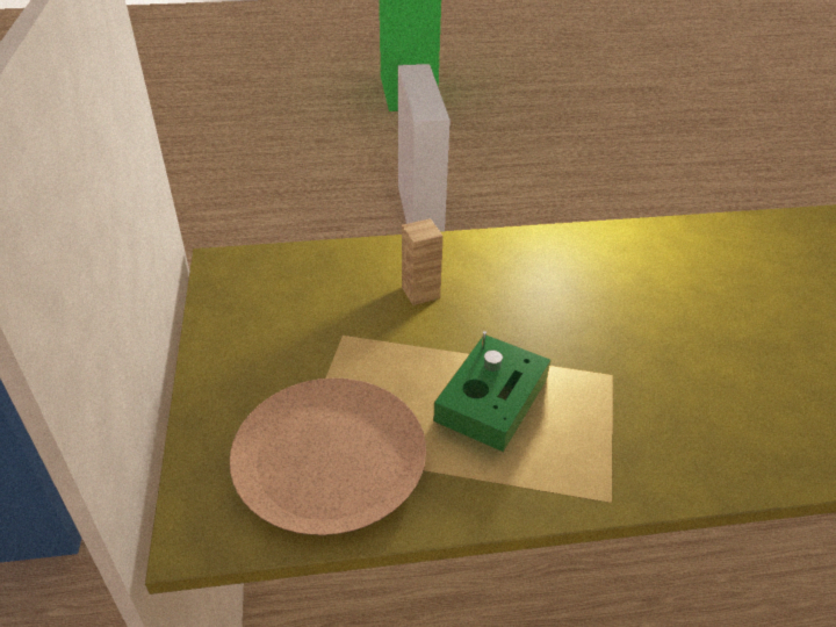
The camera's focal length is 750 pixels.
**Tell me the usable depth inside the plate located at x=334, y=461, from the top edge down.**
0.8 inches

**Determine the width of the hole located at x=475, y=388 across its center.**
1.6 inches

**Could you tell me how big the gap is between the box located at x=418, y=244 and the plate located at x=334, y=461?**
8.7 inches

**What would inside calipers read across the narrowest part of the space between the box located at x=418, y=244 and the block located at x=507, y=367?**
6.1 inches

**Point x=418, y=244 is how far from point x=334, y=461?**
15.3 inches

